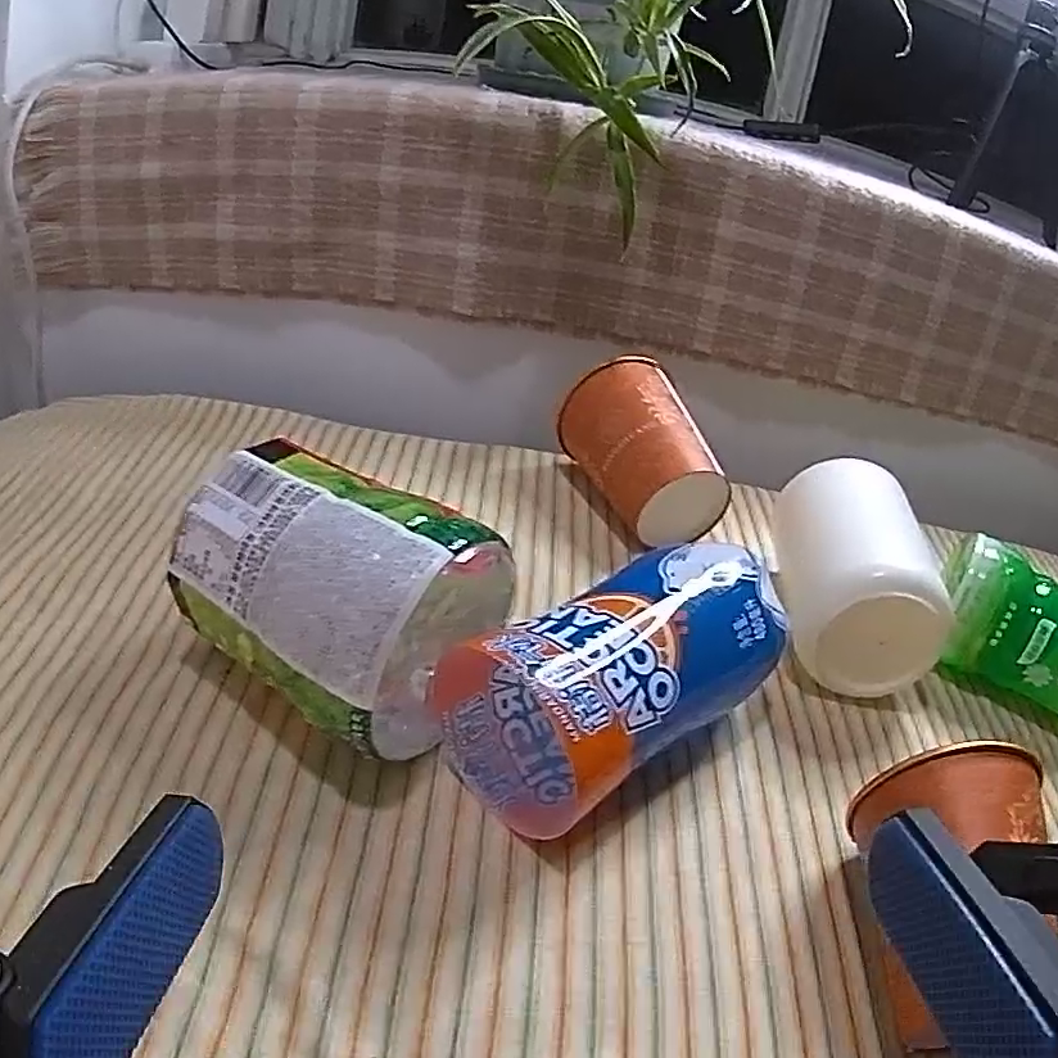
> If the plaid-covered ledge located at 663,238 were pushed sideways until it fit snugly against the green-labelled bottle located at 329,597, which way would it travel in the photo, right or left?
left
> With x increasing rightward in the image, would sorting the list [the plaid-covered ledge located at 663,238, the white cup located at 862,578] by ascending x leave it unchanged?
yes
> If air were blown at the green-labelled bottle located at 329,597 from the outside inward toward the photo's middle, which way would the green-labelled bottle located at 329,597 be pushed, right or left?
right
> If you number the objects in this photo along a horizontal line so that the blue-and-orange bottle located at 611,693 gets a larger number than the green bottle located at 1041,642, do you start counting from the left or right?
right
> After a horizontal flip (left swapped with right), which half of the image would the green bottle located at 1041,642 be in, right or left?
left
